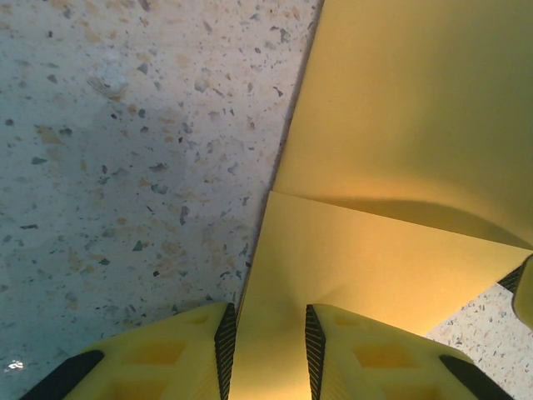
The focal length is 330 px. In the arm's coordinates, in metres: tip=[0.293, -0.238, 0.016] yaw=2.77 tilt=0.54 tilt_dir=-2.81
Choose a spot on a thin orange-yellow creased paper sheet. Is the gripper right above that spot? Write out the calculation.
Thin orange-yellow creased paper sheet: at (398, 214)
Spot straight below the gripper: (264, 311)
Gap right in the picture: about 0.046 m
Gap up in the picture: about 0.027 m
Picture right, in the arm's axes = (cos(yaw), sin(yaw)) = (cos(2.77), sin(2.77)) = (-0.932, 0.363)
Picture up, in the arm's axes = (-sin(yaw), cos(yaw)) = (-0.363, -0.932)
Move = gap right * picture right + gap up * picture up = 0.046 * (-0.932, 0.363) + 0.027 * (-0.363, -0.932) = (-0.053, -0.008) m
Target = tip + move = (0.293, -0.238) + (-0.053, -0.008) = (0.240, -0.246) m
Distance to move = sqrt((-0.053)^2 + (-0.008)^2) = 0.054 m
Lined up (within 0.02 m)? 0.054 >= 0.02, so no
